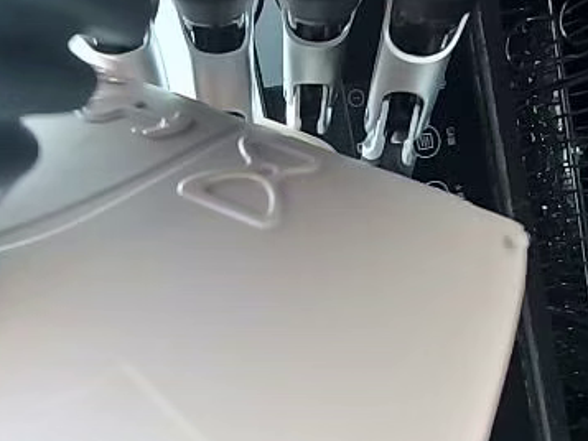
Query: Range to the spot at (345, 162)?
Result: 10.6 centimetres from the camera.
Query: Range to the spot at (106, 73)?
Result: 10.6 centimetres from the camera.
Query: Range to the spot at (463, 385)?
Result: 8.0 centimetres from the camera.
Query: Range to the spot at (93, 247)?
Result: 8.0 centimetres from the camera.
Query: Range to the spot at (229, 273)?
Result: 8.2 centimetres from the camera.
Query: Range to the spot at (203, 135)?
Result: 9.9 centimetres from the camera.
